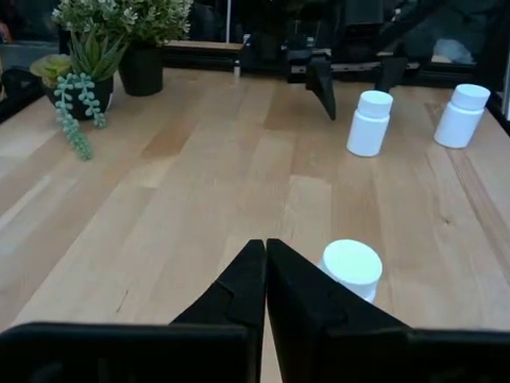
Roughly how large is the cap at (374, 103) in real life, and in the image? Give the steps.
Real size ≈ 3.5 cm
Edge pixels: (359, 100), (390, 107)
Size in the image = √((390 - 359)² + (107 - 100)²) = 32 px
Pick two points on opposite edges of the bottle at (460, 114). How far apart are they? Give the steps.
Real size ≈ 4.3 cm
Edge pixels: (446, 108), (479, 124)
Size in the image = √((479 - 446)² + (124 - 108)²) = 37 px
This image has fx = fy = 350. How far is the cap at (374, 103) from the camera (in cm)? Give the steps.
Distance = focal length · real size / size in the image = 350 · 3.5 / 32 = 38.3 cm
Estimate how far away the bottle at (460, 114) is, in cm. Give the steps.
Distance = focal length · real size / size in the image = 350 · 4.3 / 37 = 40.7 cm
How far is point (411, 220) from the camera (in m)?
0.34
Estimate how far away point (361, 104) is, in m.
0.40
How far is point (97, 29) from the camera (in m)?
0.46
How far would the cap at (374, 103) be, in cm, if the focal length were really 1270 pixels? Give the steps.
Distance = focal length · real size / size in the image = 1270 · 3.5 / 32 = 138.9 cm
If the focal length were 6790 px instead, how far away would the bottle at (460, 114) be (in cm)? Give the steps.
Distance = focal length · real size / size in the image = 6790 · 4.3 / 37 = 789.1 cm
